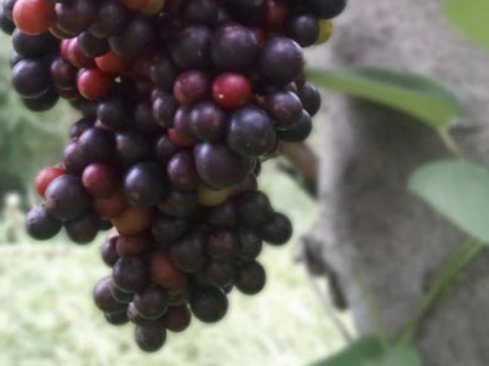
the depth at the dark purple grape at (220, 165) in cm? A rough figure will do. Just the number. 32
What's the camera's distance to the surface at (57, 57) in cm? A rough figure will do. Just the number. 37
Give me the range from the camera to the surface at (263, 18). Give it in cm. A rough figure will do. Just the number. 34
